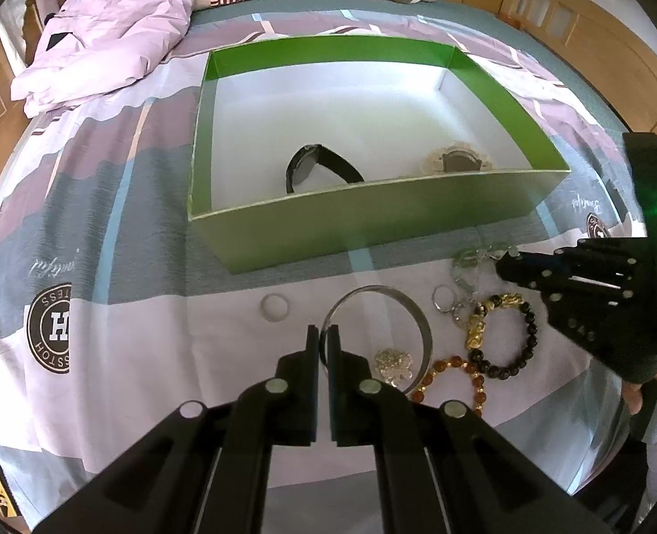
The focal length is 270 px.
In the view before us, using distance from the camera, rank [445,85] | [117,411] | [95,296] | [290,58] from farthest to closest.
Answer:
1. [445,85]
2. [290,58]
3. [95,296]
4. [117,411]

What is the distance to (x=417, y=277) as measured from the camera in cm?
18.7

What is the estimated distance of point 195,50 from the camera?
33.1 cm

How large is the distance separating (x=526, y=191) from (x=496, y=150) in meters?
0.10

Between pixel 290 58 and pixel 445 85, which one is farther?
pixel 445 85

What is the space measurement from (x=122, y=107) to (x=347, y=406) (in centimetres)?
45.2

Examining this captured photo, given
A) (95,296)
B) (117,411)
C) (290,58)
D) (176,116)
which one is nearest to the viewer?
(117,411)

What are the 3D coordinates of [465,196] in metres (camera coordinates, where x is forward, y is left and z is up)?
(0.155, -0.087, 0.045)

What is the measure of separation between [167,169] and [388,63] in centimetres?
26.2

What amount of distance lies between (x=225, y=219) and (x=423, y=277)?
13.7 cm

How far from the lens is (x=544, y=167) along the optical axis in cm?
17.9

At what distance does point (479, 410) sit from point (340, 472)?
102mm

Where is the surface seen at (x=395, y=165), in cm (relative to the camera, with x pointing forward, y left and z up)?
(22.5, -5.9, 8.9)

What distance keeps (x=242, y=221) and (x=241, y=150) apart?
13.4 centimetres

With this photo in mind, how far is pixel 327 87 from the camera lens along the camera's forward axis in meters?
0.26

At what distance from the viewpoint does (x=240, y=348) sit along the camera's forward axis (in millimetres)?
162

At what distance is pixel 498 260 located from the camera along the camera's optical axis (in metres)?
0.20

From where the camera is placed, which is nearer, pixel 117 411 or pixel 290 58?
pixel 117 411

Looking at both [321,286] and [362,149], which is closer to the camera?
[321,286]

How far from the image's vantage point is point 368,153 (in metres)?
0.23

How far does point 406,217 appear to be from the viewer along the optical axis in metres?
0.16

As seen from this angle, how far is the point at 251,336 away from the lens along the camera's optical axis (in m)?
0.17

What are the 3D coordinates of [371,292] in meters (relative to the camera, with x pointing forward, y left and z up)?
(0.181, -0.029, -0.017)
